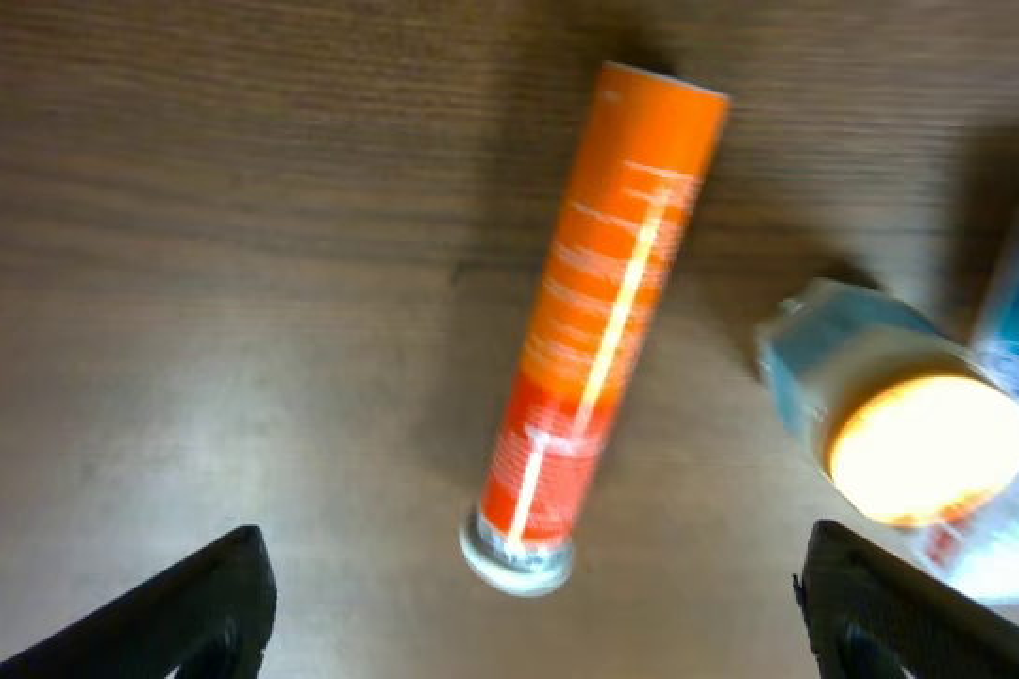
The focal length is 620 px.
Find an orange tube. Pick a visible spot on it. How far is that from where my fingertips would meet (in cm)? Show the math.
Where the fingertips would meet: at (538, 557), depth ≈ 9.5 cm
Orange tube: at (657, 115), depth ≈ 11.9 cm
Forward = object depth - fingertip depth = 11.9 - 9.5 = 2.4 cm
Right of the fingertips ≈ 2.3 cm
Down from the fingertips ≈ -7.8 cm
Distance = √(forward² + right² + down²) = √(2.4² + 2.3² + (-7.8)²) = 8.5 cm
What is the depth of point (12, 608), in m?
0.223
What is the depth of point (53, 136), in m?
0.147
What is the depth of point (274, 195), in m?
0.154
